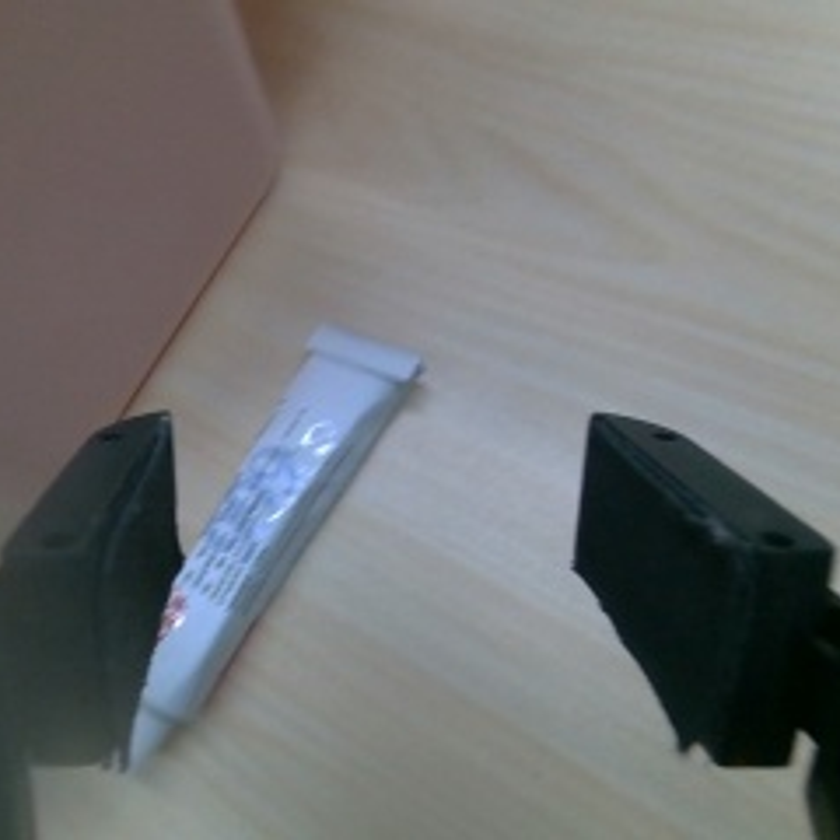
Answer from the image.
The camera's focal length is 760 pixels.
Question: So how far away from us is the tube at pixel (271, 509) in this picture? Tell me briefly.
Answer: In this image, the depth of the tube at pixel (271, 509) is roughly 200 mm.

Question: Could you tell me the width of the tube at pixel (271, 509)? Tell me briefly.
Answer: Side to side, the width of the tube at pixel (271, 509) is about 24 mm.

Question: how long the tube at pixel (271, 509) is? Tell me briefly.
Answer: The length of the tube at pixel (271, 509) is about 131 mm.

